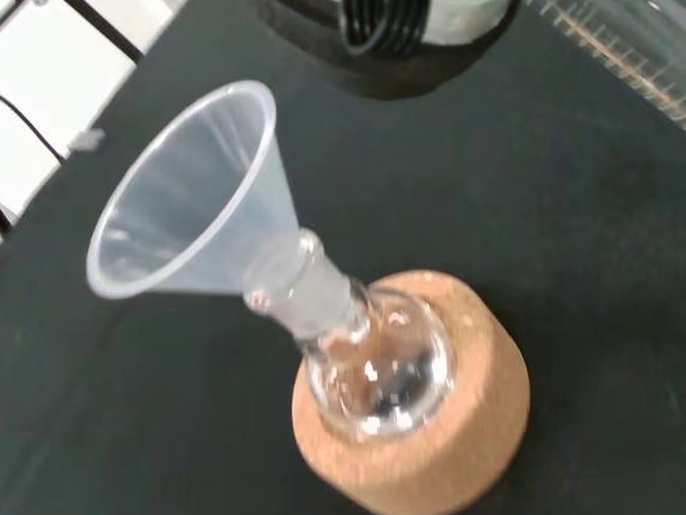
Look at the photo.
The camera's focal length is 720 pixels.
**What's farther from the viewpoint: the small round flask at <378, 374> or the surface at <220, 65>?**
The surface at <220, 65>.

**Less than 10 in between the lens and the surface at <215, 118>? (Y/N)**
Y.

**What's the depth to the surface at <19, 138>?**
About 2212 mm.

